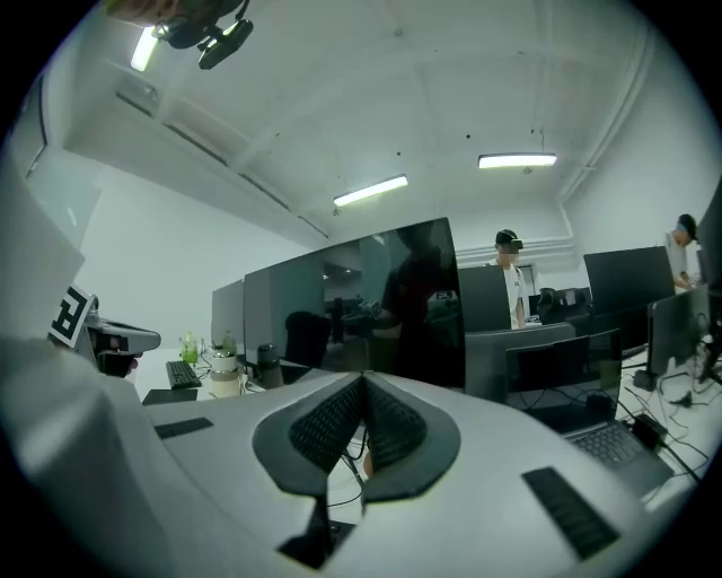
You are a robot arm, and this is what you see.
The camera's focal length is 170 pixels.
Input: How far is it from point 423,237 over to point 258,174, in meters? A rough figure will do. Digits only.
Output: 3.6
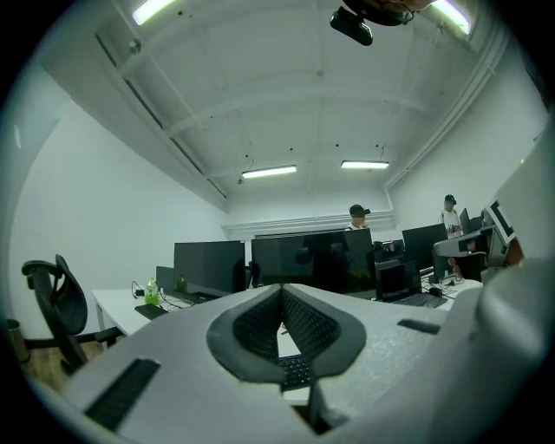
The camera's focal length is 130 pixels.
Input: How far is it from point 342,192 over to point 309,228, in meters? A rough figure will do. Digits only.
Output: 1.5
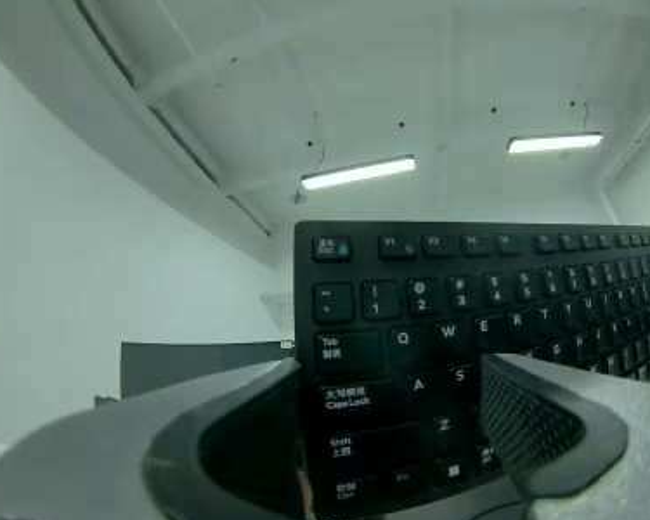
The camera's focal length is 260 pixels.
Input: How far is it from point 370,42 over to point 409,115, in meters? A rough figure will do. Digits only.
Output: 0.9
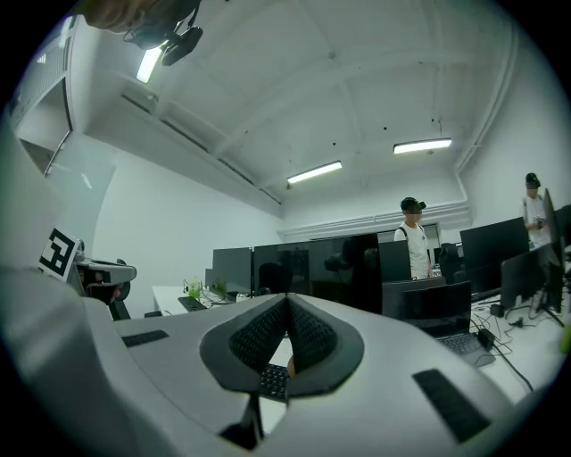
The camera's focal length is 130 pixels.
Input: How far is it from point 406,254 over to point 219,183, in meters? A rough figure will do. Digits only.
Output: 3.3
